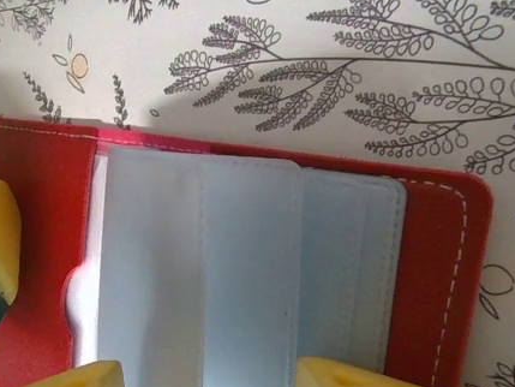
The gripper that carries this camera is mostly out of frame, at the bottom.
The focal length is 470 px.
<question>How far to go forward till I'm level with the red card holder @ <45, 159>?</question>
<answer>0.073 m</answer>
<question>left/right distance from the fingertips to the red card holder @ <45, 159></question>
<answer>left by 0.052 m</answer>
